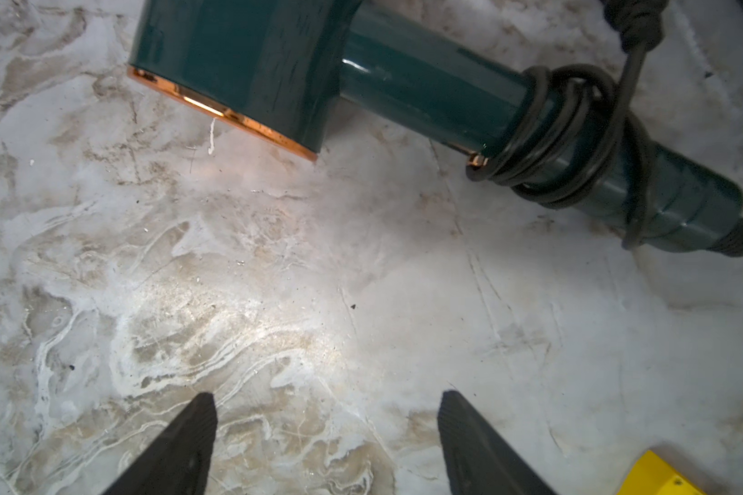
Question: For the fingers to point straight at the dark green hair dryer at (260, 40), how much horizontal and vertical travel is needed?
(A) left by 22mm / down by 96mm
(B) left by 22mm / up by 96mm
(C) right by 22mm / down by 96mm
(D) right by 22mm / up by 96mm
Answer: (B) left by 22mm / up by 96mm

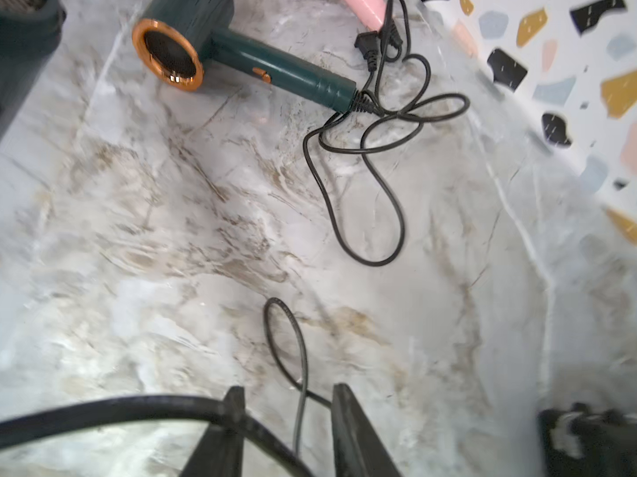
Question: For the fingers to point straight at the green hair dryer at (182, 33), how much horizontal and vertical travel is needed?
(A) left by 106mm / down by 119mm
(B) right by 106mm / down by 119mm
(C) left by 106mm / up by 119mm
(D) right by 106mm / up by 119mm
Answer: (C) left by 106mm / up by 119mm

